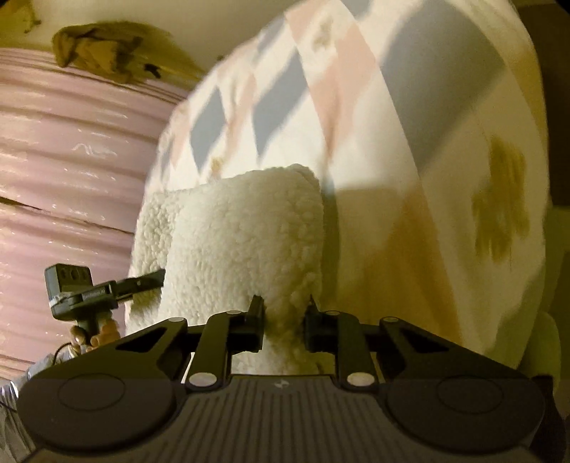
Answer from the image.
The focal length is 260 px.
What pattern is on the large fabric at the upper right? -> It has diamond shapes in grey, pale pink and off-white.
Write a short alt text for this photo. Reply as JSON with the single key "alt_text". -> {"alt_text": "A black gripper at a fluffy cream cloth, with patterned fabric behind it and a second handheld device on the left"}
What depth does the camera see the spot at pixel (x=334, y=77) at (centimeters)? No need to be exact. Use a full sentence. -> Looking through the camera, the spot at pixel (x=334, y=77) is about 29 centimeters away.
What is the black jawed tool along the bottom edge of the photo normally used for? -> Gripping and holding things
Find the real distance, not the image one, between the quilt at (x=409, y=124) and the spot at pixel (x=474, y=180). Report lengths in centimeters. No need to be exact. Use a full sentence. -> As the crow flies, the quilt at (x=409, y=124) to the spot at pixel (x=474, y=180) is 7 centimeters.
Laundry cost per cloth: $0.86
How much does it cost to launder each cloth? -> Laundering each cloth costs $0.86.
